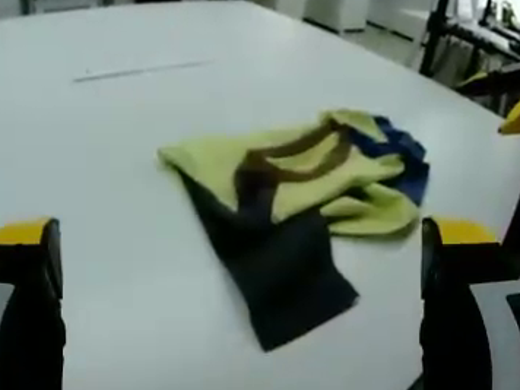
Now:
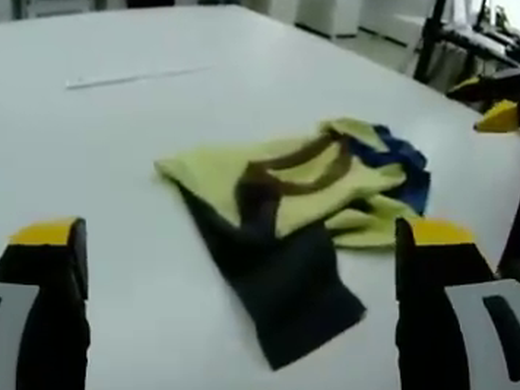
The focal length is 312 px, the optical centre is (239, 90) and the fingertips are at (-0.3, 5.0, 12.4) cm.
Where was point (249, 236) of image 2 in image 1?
[246, 222]
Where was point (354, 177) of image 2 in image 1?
[352, 166]
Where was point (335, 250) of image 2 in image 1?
[330, 237]
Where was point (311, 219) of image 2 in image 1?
[307, 206]
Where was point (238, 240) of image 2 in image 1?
[236, 225]
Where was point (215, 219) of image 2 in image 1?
[215, 206]
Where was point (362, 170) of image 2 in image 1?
[361, 159]
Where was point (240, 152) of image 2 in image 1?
[240, 140]
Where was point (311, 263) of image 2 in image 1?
[306, 249]
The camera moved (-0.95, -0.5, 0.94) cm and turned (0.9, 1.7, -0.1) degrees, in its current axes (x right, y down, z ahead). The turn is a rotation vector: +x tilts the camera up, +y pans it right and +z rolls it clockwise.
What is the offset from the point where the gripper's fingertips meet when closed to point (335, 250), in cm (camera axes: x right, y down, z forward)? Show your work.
Same point in image 1: (330, 237)
Lens distortion: too large to triangulate
Depth ≈ 22.9 cm
Right of the camera ≈ 8.1 cm
Down from the camera ≈ 13.5 cm
From the fingertips = (right, down, depth) - fingertips = (8.1, 13.5, 22.9) - (-0.3, 5.0, 12.4) = (8.4, 8.5, 10.5) cm
If I closed now, would that point be between the fingertips? no
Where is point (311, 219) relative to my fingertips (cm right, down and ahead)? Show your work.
Same point in image 1: (307, 206)
Lens distortion: too large to triangulate
Depth ≈ 25.1 cm
Right of the camera ≈ 6.3 cm
Down from the camera ≈ 11.3 cm
From the fingertips = (right, down, depth) - fingertips = (6.3, 11.3, 25.1) - (-0.3, 5.0, 12.4) = (6.6, 6.3, 12.7) cm
If I closed now, would that point be between the fingertips? no
